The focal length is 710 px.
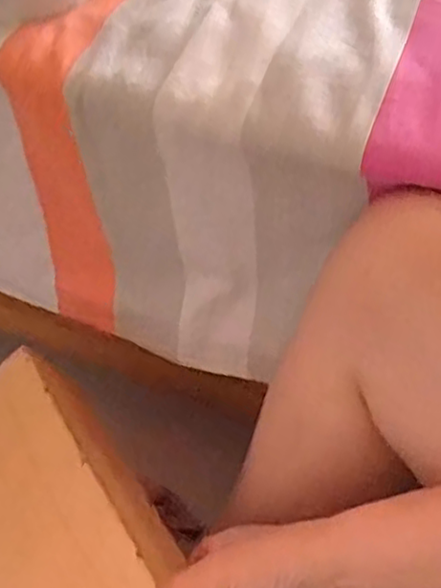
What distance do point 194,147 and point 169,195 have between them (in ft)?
0.179

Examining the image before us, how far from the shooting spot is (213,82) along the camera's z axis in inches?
17.34

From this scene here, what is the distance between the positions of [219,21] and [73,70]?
0.102 metres

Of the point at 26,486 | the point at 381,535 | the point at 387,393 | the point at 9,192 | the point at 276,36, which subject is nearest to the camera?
the point at 381,535

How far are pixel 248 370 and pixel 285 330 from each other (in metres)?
0.057

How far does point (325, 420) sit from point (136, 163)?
0.213m

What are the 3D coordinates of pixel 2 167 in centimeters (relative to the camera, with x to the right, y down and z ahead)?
(-17.0, -10.0, 57.5)

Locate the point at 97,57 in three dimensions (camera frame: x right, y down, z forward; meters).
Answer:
(-0.080, -0.154, 0.469)

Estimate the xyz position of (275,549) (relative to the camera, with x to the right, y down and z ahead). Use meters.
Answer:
(0.030, 0.136, 0.385)

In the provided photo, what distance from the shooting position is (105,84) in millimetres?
452

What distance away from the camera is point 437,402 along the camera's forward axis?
0.384m

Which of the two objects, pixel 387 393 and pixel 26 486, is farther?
pixel 26 486

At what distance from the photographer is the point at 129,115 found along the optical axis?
46.0 centimetres

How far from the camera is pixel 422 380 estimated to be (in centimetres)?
38.4

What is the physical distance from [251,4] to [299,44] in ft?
0.205

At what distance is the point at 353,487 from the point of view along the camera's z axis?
469 mm

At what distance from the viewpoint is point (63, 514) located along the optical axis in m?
0.478

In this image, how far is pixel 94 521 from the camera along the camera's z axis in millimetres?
461

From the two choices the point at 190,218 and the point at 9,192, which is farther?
the point at 9,192

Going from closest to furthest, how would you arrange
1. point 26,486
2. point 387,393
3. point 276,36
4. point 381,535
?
point 381,535
point 387,393
point 276,36
point 26,486

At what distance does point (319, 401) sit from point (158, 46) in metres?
0.255

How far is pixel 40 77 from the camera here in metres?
0.478

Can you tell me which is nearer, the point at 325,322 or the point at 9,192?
the point at 325,322
